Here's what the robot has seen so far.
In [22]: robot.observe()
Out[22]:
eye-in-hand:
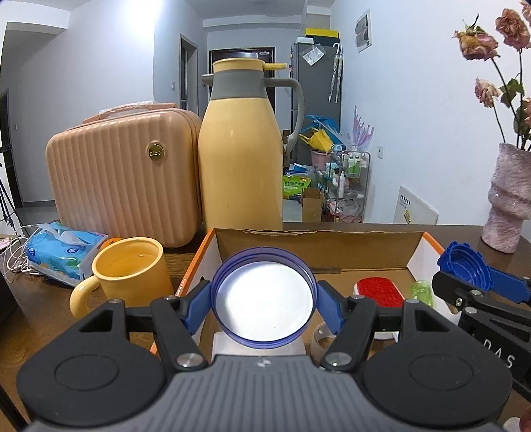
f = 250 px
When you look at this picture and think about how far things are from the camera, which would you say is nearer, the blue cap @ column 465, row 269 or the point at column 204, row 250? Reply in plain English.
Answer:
Between the blue cap @ column 465, row 269 and the point at column 204, row 250, the lens is nearest to the blue cap @ column 465, row 269.
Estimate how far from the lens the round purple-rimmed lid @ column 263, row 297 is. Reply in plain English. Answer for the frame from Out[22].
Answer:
The round purple-rimmed lid @ column 263, row 297 sits 14.8 centimetres from the camera.
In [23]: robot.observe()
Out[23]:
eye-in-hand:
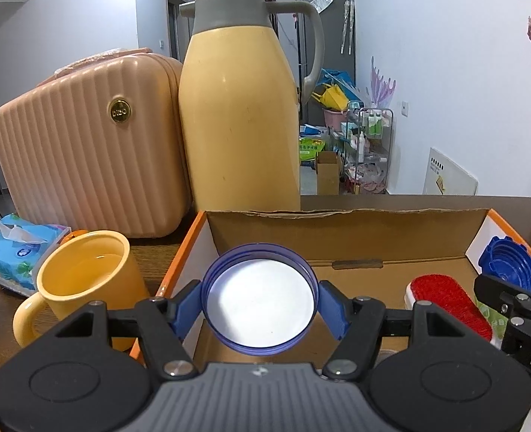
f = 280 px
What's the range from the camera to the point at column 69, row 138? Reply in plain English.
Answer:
The camera depth at the point at column 69, row 138 is 26.5 centimetres.
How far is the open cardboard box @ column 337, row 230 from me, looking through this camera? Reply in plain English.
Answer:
Judging by eye, the open cardboard box @ column 337, row 230 is 27.5 centimetres from the camera.
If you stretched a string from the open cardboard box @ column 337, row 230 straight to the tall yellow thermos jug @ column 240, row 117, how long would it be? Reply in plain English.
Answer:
The distance of the open cardboard box @ column 337, row 230 from the tall yellow thermos jug @ column 240, row 117 is about 14.9 centimetres.
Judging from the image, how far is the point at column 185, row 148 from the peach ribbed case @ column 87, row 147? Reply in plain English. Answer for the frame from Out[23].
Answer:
The actual distance between the point at column 185, row 148 and the peach ribbed case @ column 87, row 147 is close to 12.2 centimetres.
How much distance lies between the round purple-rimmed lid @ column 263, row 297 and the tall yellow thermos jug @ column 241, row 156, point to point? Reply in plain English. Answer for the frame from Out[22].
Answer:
The Euclidean distance from the round purple-rimmed lid @ column 263, row 297 to the tall yellow thermos jug @ column 241, row 156 measures 25.2 centimetres.
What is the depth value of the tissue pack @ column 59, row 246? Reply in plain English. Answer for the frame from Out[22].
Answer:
From the lens, the tissue pack @ column 59, row 246 is about 29.7 centimetres away.
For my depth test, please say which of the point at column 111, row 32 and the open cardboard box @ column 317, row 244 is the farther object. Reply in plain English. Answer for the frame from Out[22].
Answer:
Of the point at column 111, row 32 and the open cardboard box @ column 317, row 244, the camera is farther from the point at column 111, row 32.
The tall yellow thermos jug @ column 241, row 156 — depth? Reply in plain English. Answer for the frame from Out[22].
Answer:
From where the picture was taken, the tall yellow thermos jug @ column 241, row 156 is about 35.8 centimetres away.
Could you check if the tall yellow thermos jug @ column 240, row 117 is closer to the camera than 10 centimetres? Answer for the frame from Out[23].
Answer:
no
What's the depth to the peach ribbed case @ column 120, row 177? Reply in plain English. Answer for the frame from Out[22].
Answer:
Along the camera's viewing axis, the peach ribbed case @ column 120, row 177 is 35.7 centimetres out.
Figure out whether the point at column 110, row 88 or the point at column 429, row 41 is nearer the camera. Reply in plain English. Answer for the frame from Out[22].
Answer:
Of the point at column 429, row 41 and the point at column 110, row 88, the lower depth value goes to the point at column 429, row 41.
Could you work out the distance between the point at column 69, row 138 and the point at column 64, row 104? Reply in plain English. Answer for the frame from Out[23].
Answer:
The distance separating the point at column 69, row 138 and the point at column 64, row 104 is roughly 4.4 centimetres.
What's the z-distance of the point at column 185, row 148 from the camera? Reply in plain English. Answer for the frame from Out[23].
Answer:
The point at column 185, row 148 has a depth from the camera of 30.4 centimetres.
